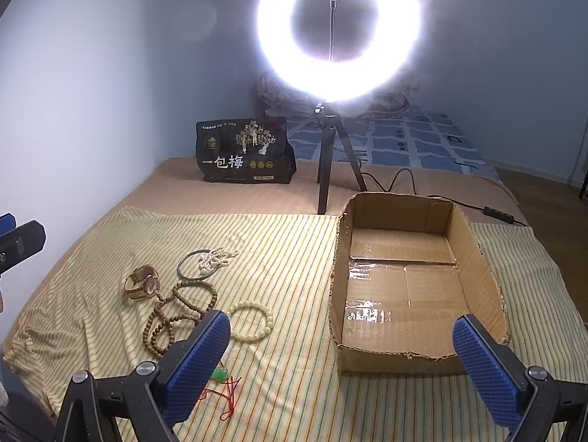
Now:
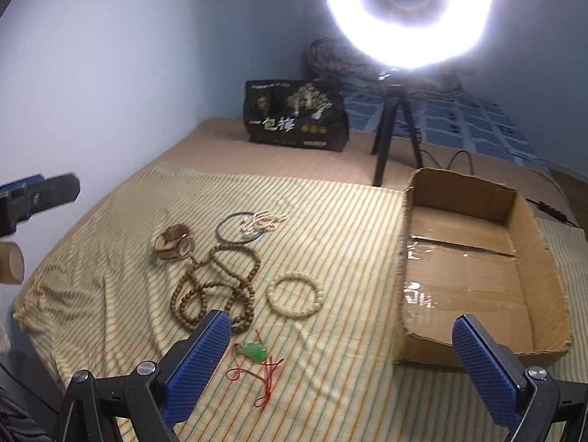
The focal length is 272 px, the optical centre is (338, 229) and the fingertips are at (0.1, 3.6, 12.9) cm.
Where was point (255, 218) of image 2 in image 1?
[210, 255]
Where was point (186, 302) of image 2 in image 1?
[156, 335]
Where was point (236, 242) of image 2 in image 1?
[195, 279]
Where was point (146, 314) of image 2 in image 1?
[123, 349]
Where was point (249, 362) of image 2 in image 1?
[213, 383]
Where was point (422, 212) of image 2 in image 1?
[362, 234]
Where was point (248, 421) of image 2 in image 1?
[217, 434]
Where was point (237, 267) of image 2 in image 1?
[198, 301]
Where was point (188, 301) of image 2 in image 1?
[158, 335]
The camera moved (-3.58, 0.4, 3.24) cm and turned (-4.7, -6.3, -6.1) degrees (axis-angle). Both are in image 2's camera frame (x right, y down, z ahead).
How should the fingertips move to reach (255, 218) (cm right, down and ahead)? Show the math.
Same point in image 1: (210, 255)
Lens distortion: too large to triangulate
Depth ≈ 36.6 cm
Right of the camera ≈ -11.6 cm
Down from the camera ≈ -1.6 cm
From the fingertips = (right, down, depth) - fingertips = (-11.6, -1.6, 36.6) - (0.1, 3.6, 12.9) = (-11.7, -5.2, 23.7) cm
Between the fingers? no
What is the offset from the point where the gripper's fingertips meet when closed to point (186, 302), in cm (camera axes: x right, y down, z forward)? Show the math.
Same point in image 1: (156, 335)
Lens distortion: too large to triangulate
Depth ≈ 26.4 cm
Right of the camera ≈ -17.2 cm
Down from the camera ≈ 8.2 cm
From the fingertips = (right, down, depth) - fingertips = (-17.2, 8.2, 26.4) - (0.1, 3.6, 12.9) = (-17.3, 4.6, 13.5) cm
Between the fingers? no
